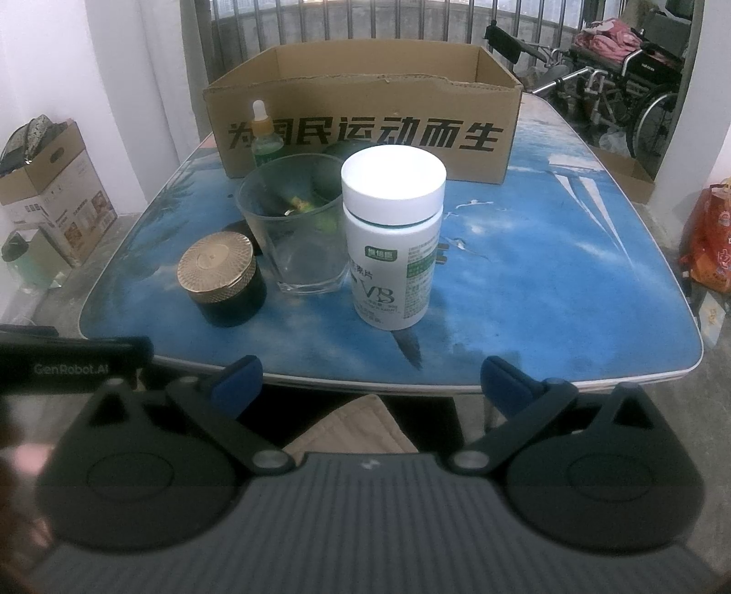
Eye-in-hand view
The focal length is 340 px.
[INFO] distance the blue sea-and-palm printed tabletop @ (525, 283) to pixel (94, 169): 155 cm
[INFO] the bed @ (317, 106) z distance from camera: Can't see any bed
[INFO] lens-to-pixel (602, 374) distance: 21 cm
[INFO] gold textured lid pixel: (221, 279)
